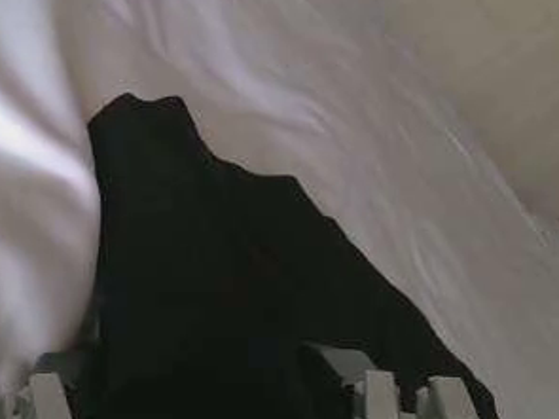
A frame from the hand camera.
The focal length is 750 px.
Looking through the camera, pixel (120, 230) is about 234 mm away.
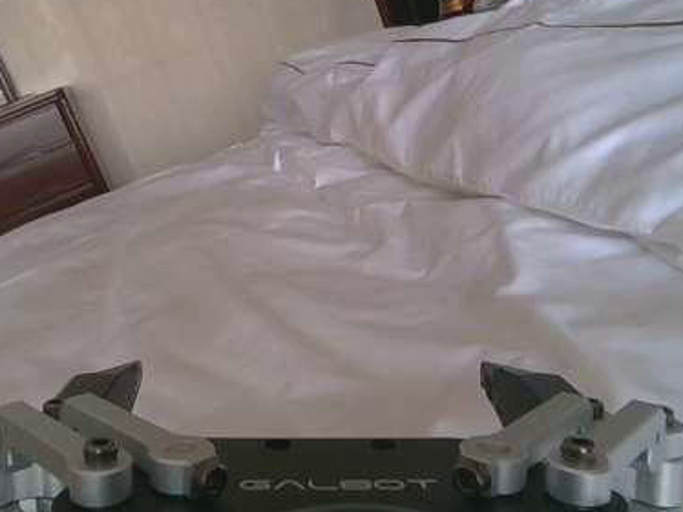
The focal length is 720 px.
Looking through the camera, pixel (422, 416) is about 399 mm away.
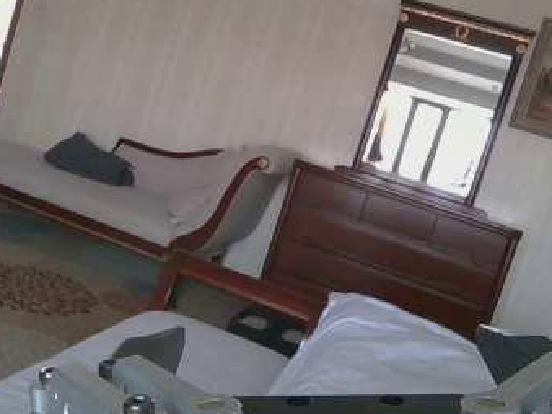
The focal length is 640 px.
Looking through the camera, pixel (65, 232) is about 3832 mm away.
